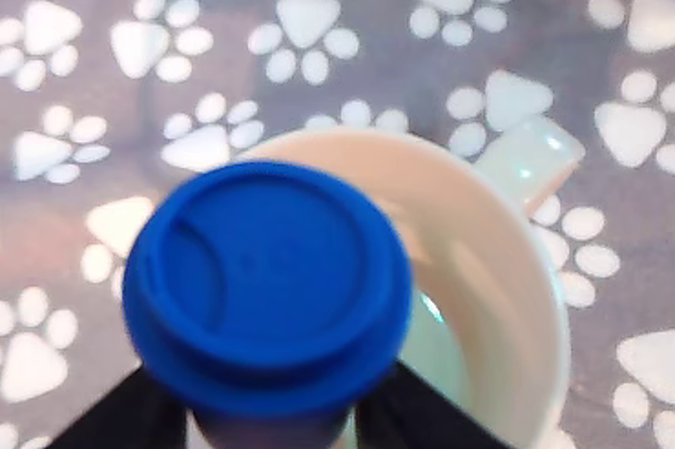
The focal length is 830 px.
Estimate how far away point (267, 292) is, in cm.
8.8
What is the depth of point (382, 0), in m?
0.266
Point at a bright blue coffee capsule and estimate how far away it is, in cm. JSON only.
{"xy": [267, 283], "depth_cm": 8.9}
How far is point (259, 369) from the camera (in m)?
0.081
